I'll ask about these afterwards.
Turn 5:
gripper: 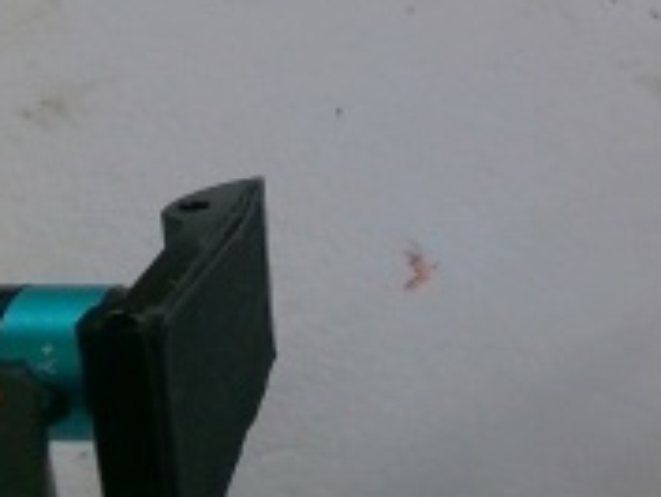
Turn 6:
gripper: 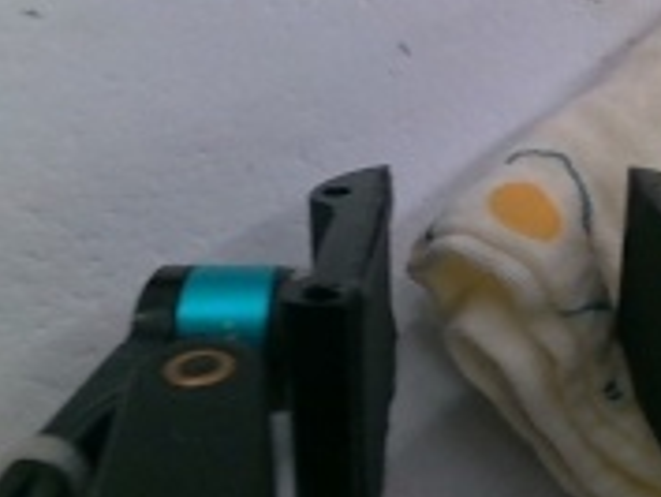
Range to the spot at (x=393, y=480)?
10.5 cm

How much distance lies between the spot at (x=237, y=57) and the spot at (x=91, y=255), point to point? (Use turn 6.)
3.7 cm

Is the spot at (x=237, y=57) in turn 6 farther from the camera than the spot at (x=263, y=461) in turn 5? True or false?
False

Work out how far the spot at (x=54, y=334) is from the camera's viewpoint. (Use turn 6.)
10.6 cm

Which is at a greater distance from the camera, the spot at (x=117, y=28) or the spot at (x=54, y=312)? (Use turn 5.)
The spot at (x=117, y=28)

